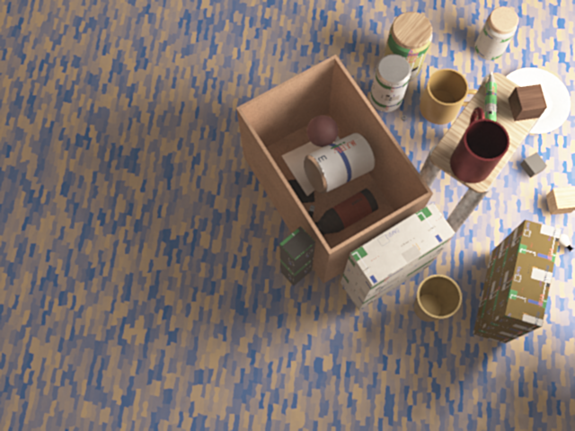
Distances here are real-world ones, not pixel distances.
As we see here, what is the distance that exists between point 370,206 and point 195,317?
1.275ft

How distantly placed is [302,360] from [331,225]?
254 mm

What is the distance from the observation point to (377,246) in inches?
44.76

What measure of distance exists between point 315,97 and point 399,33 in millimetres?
200

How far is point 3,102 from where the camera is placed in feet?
4.790

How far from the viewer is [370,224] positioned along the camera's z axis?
1.377m

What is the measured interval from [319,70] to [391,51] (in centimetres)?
21.3

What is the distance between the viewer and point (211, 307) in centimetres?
133.1

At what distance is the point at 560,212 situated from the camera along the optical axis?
1373 millimetres

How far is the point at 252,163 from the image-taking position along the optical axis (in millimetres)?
1364

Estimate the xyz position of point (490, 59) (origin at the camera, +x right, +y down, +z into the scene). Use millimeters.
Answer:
(421, -324, 1479)

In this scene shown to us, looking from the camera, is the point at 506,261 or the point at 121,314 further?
the point at 121,314

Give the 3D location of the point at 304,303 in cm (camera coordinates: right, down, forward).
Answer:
(3.1, 16.4, 133.3)

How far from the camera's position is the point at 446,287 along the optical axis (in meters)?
1.269

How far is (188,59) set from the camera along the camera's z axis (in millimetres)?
1490

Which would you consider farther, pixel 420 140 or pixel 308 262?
pixel 420 140
